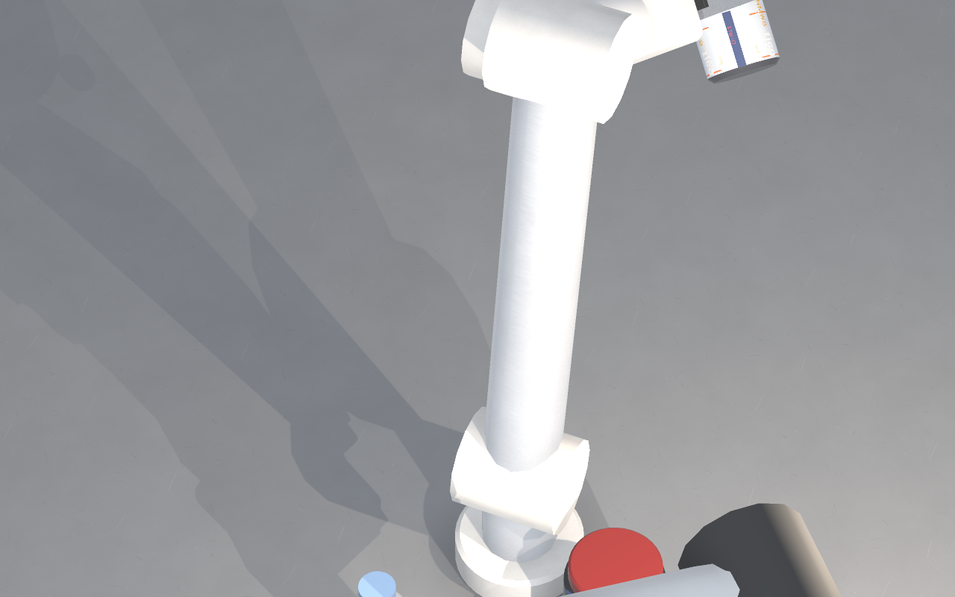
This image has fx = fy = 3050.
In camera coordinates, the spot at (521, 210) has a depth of 2.28 meters.
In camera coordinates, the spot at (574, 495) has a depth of 2.50 meters.
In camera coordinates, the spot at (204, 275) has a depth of 2.78 meters.
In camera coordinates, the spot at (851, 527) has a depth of 2.59 meters.
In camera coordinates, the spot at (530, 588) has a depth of 2.52 meters.
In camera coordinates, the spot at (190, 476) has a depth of 2.63 meters.
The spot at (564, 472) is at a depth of 2.44 meters.
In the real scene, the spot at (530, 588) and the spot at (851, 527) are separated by 0.29 meters, point to point.
